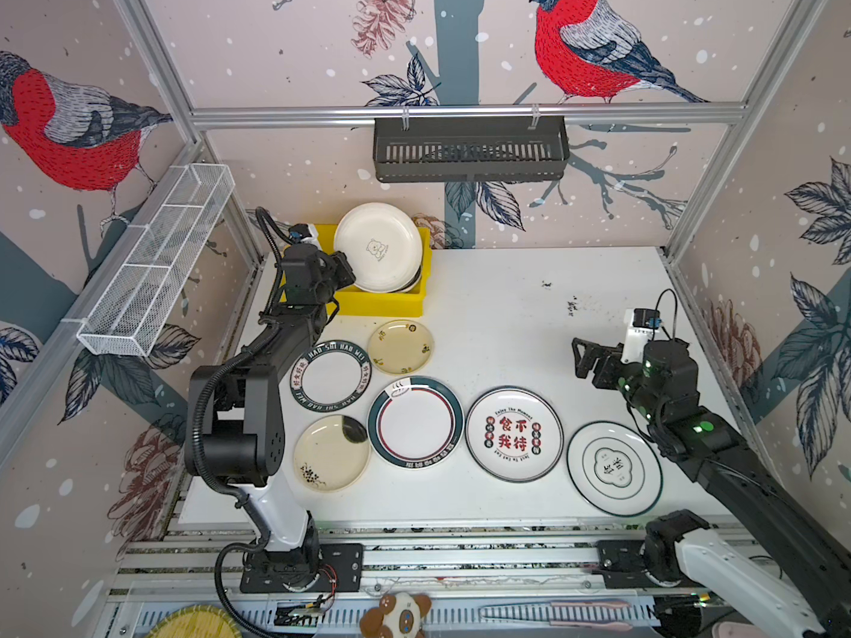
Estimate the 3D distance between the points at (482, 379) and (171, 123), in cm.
87.2
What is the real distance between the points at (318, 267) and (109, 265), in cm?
33.6
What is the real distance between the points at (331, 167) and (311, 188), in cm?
9.4
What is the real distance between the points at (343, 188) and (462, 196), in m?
0.31
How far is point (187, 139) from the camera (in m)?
0.98
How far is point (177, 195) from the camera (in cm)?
88.7
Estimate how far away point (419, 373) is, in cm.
99.1
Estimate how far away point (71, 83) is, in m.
0.69
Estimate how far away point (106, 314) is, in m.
0.69
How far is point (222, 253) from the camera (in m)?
1.15
